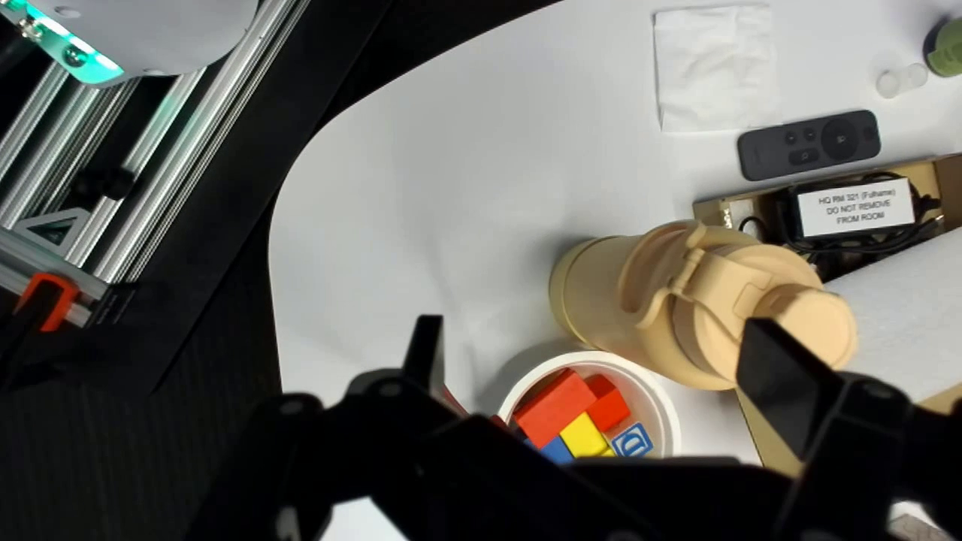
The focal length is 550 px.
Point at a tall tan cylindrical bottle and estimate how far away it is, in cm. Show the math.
Pixel: (659, 291)
Endpoints: (678, 381), (732, 231)
Apparent span = √((732 - 678)² + (381 - 231)²) = 159 px
True span ≈ 8.3 cm
Depth = focal length · true span / apparent span = 550 · 8.3 / 159 = 28.7 cm
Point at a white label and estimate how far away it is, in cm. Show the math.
Pixel: (846, 209)
Endpoints: (852, 186), (859, 230)
Apparent span = √((859 - 852)² + (230 - 186)²) = 45 px
True span ≈ 3.7 cm
Depth = focal length · true span / apparent span = 550 · 3.7 / 45 = 45.2 cm
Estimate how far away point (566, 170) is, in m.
0.482
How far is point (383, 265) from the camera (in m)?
0.463
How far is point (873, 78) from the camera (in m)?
0.516
